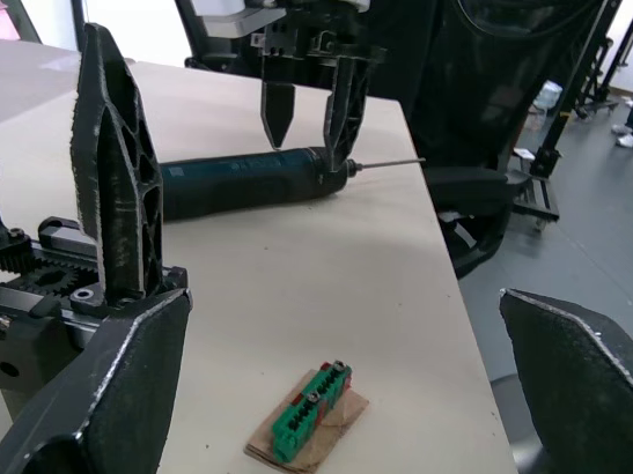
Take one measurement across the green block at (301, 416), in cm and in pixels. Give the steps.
Actual size ≈ 4.6 cm
Opposite edges: (274, 453), (343, 364)
Apparent size = sqrt((343 - 274)^2 + (453 - 364)^2) = 113 px
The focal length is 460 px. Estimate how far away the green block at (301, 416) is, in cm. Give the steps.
Distance from the camera = focal length * actual size / apparent size = 460 * 4.6 / 113 = 18.7 cm
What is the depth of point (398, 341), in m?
0.238
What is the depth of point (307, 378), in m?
0.211
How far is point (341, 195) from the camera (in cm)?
38.1
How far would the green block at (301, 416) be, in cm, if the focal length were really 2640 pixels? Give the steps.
Distance from the camera = focal length * actual size / apparent size = 2640 * 4.6 / 113 = 107.5 cm
